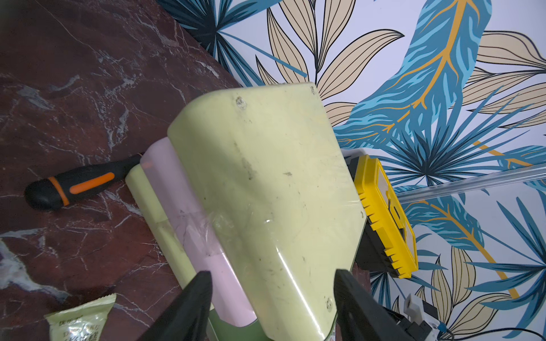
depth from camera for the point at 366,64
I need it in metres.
0.435

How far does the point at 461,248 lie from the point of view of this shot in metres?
0.644

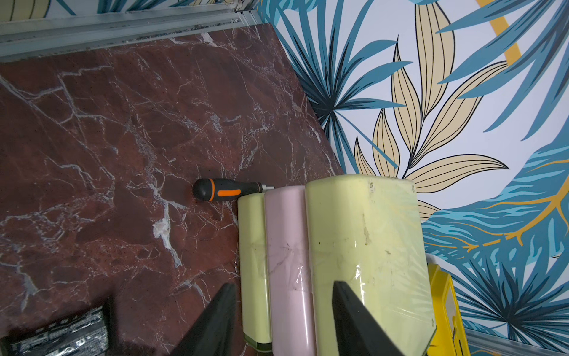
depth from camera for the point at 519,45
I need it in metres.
0.320

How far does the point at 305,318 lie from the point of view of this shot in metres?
0.221

